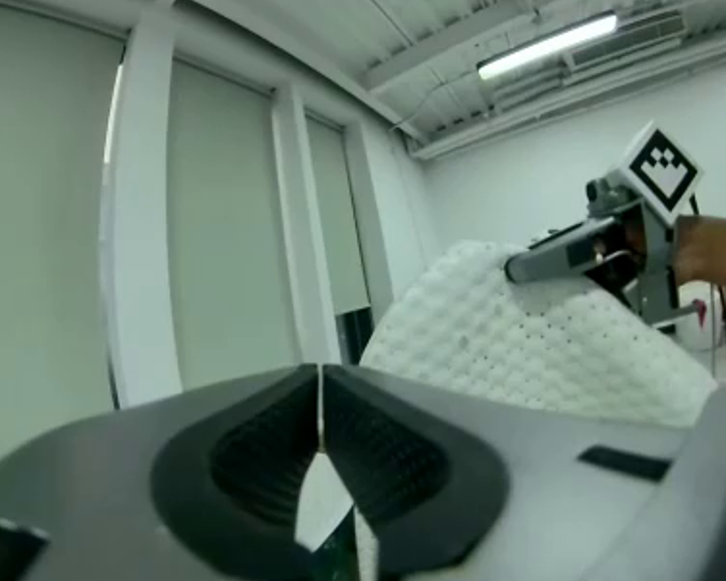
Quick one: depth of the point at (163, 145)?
90.3 cm
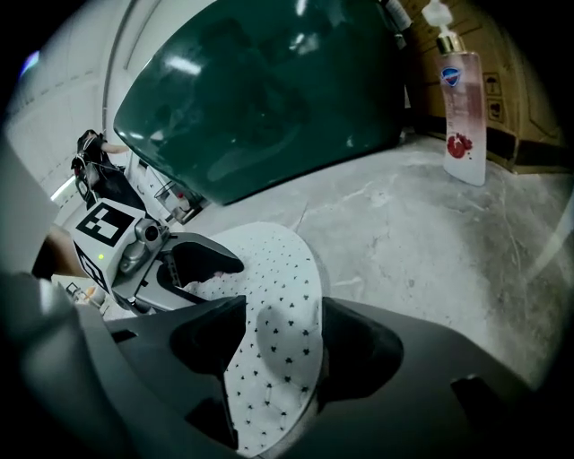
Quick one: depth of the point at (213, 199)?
48.1 cm
